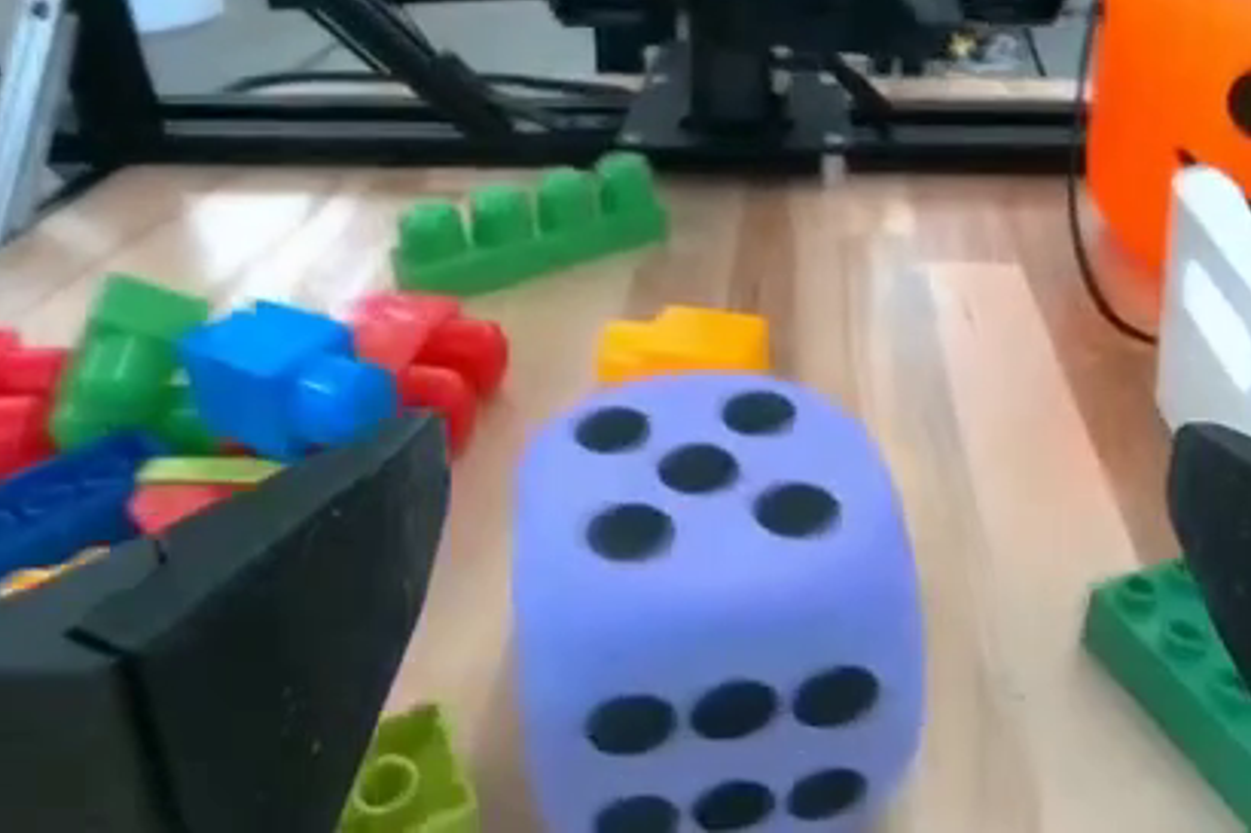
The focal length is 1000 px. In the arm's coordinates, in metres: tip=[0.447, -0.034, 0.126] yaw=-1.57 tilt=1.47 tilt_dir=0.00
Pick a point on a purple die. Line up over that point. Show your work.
Purple die: at (715, 569)
Going straight down, the gripper lands: below the picture
Offset right in the picture ≈ -0.012 m
Offset up in the picture ≈ 0.046 m
Picture right, in the arm's axes = (cos(yaw), sin(yaw)) = (cos(-1.57), sin(-1.57)) = (0.001, -1.000)
Picture up, in the arm's axes = (-sin(yaw), cos(yaw)) = (1.000, 0.001)
Move = offset right × picture right + offset up × picture up = -0.012 × (0.001, -1.000) + 0.046 × (1.000, 0.001) = (0.046, 0.012) m
Target = tip + move = (0.447, -0.034) + (0.046, 0.012) = (0.493, -0.022) m
Distance to move = √(0.046² + 0.012²) = 0.048 m
Lined up before moving (within 0.02 m)? 0.048 ≥ 0.02, so no
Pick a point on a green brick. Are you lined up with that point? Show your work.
Green brick: at (569, 221)
Going straight down, the gripper lands: below the picture
Offset right in the picture ≈ -0.083 m
Offset up in the picture ≈ 0.328 m
Picture right, in the arm's axes = (cos(yaw), sin(yaw)) = (cos(-1.57), sin(-1.57)) = (0.001, -1.000)
Picture up, in the arm's axes = (-sin(yaw), cos(yaw)) = (1.000, 0.001)
Move = offset right × picture right + offset up × picture up = -0.083 × (0.001, -1.000) + 0.328 × (1.000, 0.001) = (0.328, 0.083) m
Target = tip + move = (0.447, -0.034) + (0.328, 0.083) = (0.775, 0.049) m
Distance to move = √(0.328² + 0.083²) = 0.338 m
Lined up (within 0.02 m)? 0.338 ≥ 0.02, so no
